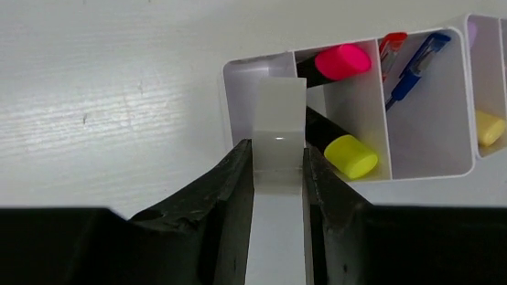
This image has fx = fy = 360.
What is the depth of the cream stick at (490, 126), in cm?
27.3
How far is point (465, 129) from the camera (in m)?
0.228
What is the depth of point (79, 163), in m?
0.291
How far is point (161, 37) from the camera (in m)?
0.305
